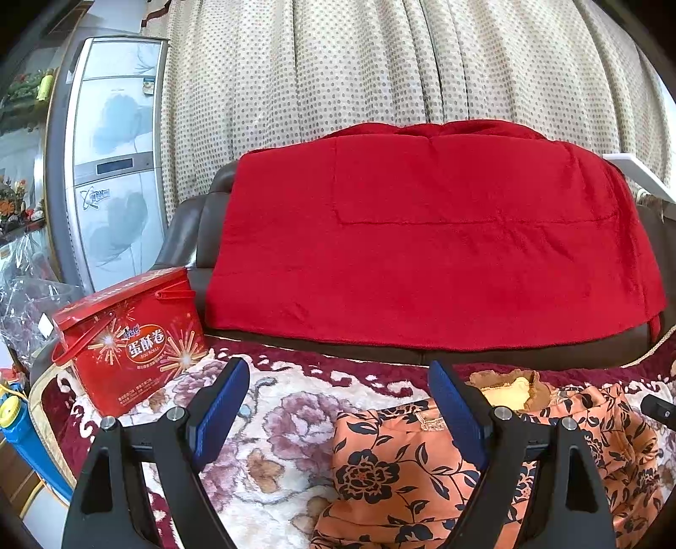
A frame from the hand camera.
Question: camera to the spot at pixel 389,264 distance pls
Answer: 52.0 cm.

Question: Please tell me the depth of the spot at pixel 272,263 as seen from the camera.
Answer: 60.0 cm.

Question: Please tell me the depth of the spot at pixel 431,286 as seen from the camera.
Answer: 48.7 cm.

